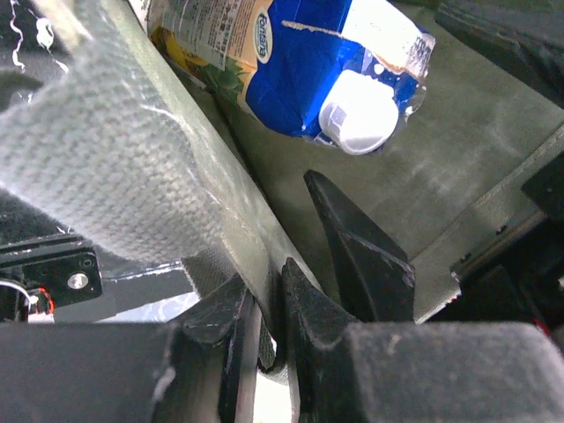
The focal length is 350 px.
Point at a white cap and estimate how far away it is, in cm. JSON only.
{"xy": [359, 114], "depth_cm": 14.1}
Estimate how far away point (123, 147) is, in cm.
7.5
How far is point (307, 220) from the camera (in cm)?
23.9
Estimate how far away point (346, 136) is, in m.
0.144
